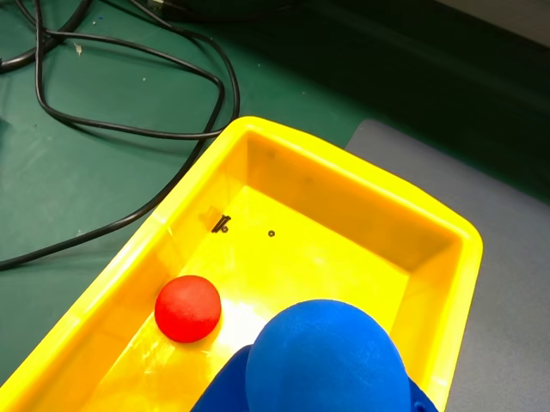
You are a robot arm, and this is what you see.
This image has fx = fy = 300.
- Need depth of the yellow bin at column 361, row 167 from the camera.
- Roughly 19.7 cm.
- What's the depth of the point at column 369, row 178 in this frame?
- Around 19.4 cm.
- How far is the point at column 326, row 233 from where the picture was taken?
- 23.7 cm from the camera.
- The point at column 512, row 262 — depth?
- Estimated at 23.5 cm.
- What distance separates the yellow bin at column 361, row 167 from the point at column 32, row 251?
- My estimate is 24.0 cm.
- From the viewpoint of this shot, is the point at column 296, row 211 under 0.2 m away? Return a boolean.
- False
